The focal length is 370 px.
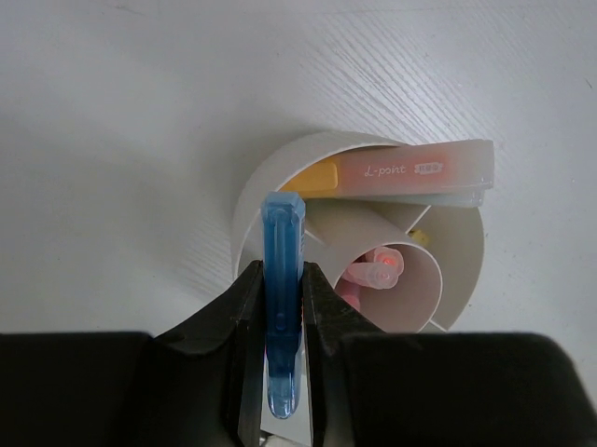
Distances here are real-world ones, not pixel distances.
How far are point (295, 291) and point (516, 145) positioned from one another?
27.3cm

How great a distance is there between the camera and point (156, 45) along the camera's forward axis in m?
0.222

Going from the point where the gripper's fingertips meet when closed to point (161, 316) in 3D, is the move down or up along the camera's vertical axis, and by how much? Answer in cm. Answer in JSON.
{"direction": "down", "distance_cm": 5.3}

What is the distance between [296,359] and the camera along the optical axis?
128 millimetres

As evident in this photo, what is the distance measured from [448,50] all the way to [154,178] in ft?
0.748

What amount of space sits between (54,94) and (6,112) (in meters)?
0.030

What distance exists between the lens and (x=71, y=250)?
0.833 feet

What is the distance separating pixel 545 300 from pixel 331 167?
318 mm

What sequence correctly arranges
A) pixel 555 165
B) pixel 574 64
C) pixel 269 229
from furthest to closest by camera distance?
pixel 555 165, pixel 574 64, pixel 269 229

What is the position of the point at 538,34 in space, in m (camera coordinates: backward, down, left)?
(-0.273, -0.147, -0.179)

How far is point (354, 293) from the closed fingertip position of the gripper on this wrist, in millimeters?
55

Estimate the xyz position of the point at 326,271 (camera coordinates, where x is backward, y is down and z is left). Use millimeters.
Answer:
(-175, 20, -12)

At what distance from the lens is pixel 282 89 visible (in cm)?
24.7

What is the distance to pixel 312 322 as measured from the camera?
3.32 inches

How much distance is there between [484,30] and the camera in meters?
0.263

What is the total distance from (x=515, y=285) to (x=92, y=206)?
0.376 m

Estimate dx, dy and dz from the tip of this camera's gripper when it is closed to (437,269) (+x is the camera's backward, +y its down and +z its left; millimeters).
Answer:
(-32, 4, -74)

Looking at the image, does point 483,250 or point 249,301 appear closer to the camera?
point 249,301

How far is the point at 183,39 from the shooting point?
0.224 m

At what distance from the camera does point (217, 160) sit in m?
0.254

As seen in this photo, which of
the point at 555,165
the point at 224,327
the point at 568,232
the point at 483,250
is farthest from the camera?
the point at 568,232

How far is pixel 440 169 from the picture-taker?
0.543 ft

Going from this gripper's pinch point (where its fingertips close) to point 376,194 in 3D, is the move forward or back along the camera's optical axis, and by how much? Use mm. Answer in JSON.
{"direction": "forward", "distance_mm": 38}

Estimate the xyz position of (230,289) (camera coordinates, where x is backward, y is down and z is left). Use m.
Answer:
(-0.110, 0.018, 0.021)

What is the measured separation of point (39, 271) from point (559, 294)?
0.469m

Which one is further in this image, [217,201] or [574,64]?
[574,64]

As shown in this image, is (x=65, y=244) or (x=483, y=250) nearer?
(x=483, y=250)
